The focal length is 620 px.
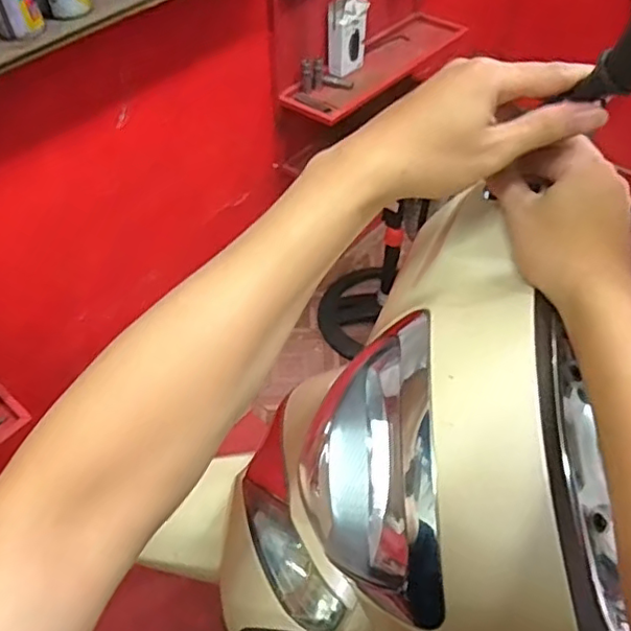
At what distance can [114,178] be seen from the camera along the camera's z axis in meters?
1.280

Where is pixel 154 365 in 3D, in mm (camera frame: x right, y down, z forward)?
(-83, 25, 317)

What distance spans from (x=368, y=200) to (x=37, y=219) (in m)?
1.049

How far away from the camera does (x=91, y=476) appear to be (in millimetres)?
294

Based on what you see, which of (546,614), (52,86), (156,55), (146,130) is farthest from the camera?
(146,130)

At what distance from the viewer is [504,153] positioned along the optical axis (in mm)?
353

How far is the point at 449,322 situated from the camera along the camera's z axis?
15.75 inches

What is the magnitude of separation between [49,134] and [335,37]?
2.489 feet

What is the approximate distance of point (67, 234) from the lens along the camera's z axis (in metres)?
1.289

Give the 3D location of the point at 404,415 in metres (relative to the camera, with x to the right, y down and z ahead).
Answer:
(0.057, 0.064, 0.402)

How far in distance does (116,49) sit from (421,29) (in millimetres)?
1048

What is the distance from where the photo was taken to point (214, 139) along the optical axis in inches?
56.34

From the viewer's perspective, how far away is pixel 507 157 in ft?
1.166

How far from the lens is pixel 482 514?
331 millimetres

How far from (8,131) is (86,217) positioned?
315mm

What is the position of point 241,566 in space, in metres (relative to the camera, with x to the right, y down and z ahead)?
(-0.071, 0.241, 0.597)

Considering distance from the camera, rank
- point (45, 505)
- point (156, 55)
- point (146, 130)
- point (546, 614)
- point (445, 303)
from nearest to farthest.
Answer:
point (45, 505), point (546, 614), point (445, 303), point (156, 55), point (146, 130)

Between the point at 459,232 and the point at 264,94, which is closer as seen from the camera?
the point at 459,232

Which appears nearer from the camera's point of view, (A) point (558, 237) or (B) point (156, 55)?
(A) point (558, 237)

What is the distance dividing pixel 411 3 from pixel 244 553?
1506mm

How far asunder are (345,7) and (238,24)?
1.131 feet

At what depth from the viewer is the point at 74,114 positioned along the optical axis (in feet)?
3.582

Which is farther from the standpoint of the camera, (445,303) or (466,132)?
(445,303)
